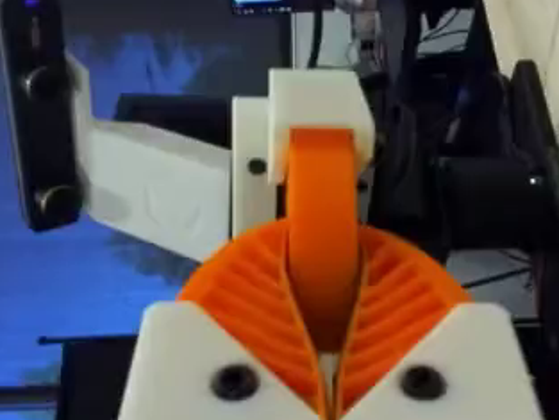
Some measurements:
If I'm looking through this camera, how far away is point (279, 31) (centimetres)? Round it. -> About 292 cm from the camera.
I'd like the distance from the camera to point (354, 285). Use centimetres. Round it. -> Somewhere near 17 cm.
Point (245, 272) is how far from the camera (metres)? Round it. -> Roughly 0.17 m from the viewpoint.
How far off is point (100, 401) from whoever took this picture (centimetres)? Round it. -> The camera is 189 cm from point (100, 401).
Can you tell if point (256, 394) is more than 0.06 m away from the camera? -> Yep
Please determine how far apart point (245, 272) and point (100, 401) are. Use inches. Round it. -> roughly 73 in
